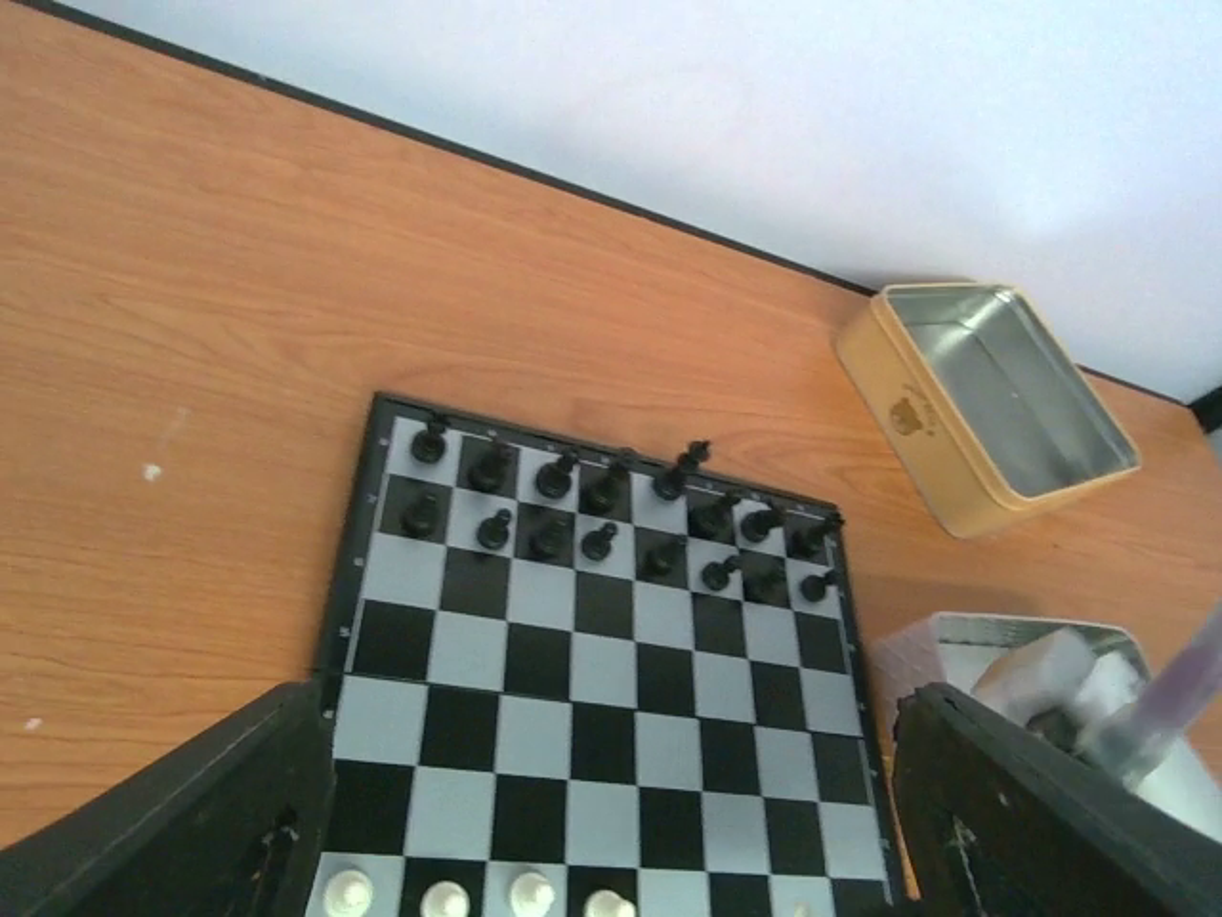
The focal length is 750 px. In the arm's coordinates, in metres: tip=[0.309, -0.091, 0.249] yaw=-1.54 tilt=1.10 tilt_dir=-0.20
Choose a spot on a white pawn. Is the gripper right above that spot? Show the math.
White pawn: at (350, 889)
Spot straight below the gripper: (350, 897)
Offset right in the picture: about -0.004 m
Offset up in the picture: about 0.000 m
Picture right, in the arm's axes = (cos(yaw), sin(yaw)) = (cos(-1.54), sin(-1.54)) = (0.031, -1.000)
Picture up, in the arm's axes = (-sin(yaw), cos(yaw)) = (1.000, 0.031)
Move = offset right * picture right + offset up * picture up = -0.004 * (0.031, -1.000) + 0.000 * (1.000, 0.031) = (0.000, 0.004) m
Target = tip + move = (0.309, -0.091) + (0.000, 0.004) = (0.309, -0.087) m
Distance to move = sqrt(0.000^2 + 0.004^2) = 0.004 m
Lined up (within 0.02 m)? 0.004 < 0.02, so yes
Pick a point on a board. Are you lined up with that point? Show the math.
Board: at (655, 740)
Spot straight below the gripper: (350, 897)
Offset right in the picture: about 0.118 m
Offset up in the picture: about 0.065 m
Picture right, in the arm's axes = (cos(yaw), sin(yaw)) = (cos(-1.54), sin(-1.54)) = (0.031, -1.000)
Picture up, in the arm's axes = (-sin(yaw), cos(yaw)) = (1.000, 0.031)
Move = offset right * picture right + offset up * picture up = 0.118 * (0.031, -1.000) + 0.065 * (1.000, 0.031) = (0.069, -0.116) m
Target = tip + move = (0.309, -0.091) + (0.069, -0.116) = (0.378, -0.207) m
Distance to move = sqrt(0.069^2 + (-0.116)^2) = 0.135 m
Lined up (within 0.02 m)? 0.135 >= 0.02, so no
